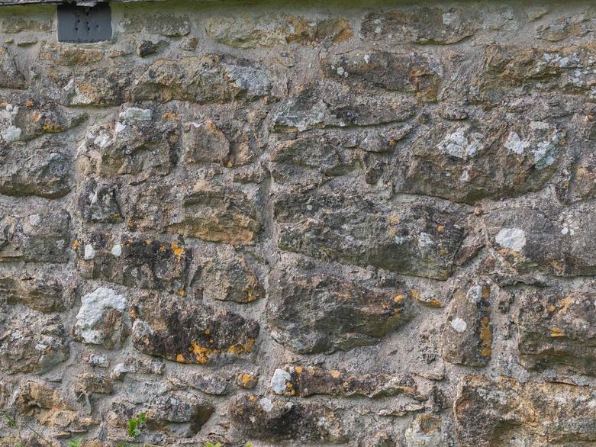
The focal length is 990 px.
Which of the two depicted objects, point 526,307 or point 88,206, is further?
point 88,206

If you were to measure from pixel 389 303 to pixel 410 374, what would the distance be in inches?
11.8

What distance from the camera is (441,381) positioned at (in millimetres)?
4005

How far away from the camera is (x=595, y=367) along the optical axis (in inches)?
149

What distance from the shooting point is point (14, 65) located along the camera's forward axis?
15.5 ft

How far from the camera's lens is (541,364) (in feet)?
12.6

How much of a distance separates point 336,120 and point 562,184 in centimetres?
95

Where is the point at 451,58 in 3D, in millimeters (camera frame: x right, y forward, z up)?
(615, 3962, 663)

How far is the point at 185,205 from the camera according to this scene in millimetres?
4426

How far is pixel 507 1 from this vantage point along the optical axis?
3857mm

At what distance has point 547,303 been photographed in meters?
3.81

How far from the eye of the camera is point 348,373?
4139 mm

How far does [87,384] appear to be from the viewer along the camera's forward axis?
4.66 meters

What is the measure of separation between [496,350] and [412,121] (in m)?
0.97

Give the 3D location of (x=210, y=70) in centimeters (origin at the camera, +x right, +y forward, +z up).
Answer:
(-39, 436, 67)

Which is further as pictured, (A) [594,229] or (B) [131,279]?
(B) [131,279]

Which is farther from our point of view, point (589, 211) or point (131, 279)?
point (131, 279)

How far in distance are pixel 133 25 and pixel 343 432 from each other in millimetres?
2031

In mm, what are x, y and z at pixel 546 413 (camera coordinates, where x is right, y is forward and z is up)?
(955, 3827, -729)

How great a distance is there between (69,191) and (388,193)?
157cm

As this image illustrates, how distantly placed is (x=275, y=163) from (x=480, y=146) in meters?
0.88
